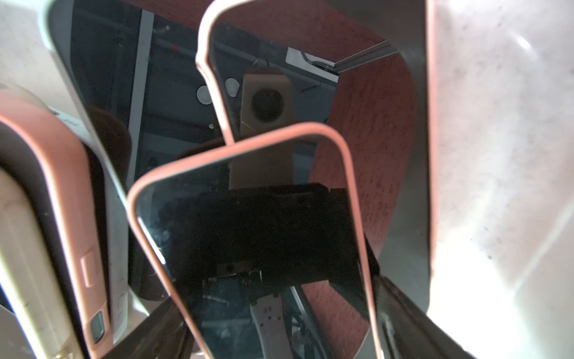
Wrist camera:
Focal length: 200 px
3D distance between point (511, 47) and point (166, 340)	15.3 cm
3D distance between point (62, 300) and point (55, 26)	9.7 cm
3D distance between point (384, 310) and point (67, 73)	14.0 cm
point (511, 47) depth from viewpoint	7.1 cm
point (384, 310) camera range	8.0 cm
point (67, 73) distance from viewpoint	6.8 cm
